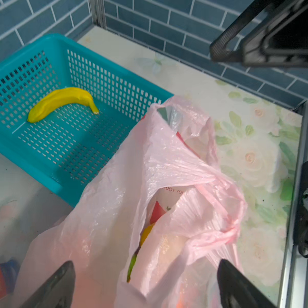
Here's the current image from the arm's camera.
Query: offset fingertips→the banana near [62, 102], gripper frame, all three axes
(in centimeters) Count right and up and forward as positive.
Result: -19.8, 3.3, 38.9
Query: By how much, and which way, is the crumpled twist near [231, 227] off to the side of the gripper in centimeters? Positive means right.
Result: 8.3
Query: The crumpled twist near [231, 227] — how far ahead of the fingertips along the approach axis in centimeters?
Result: 5.8
